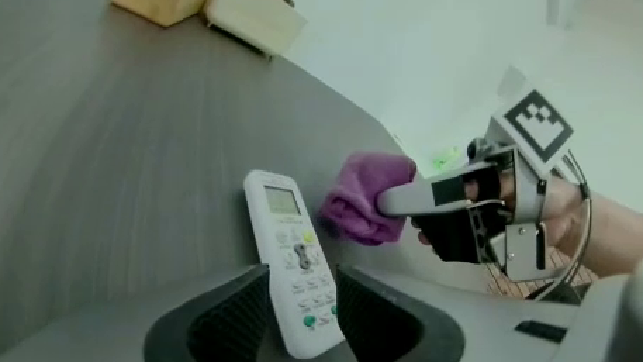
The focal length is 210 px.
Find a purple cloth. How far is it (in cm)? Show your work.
Position in the image: (369, 173)
Endpoints: (357, 241), (376, 153)
Apparent span = sqrt((376 - 357)**2 + (241 - 153)**2) = 90 px
Physical span ~ 8.9 cm
Depth = focal length * physical span / apparent span = 210 * 8.9 / 90 = 20.8 cm
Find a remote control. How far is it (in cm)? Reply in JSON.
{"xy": [303, 289], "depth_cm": 11.8}
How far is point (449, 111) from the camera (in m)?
1.118
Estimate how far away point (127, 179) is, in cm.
11.3
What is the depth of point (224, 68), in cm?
30.6
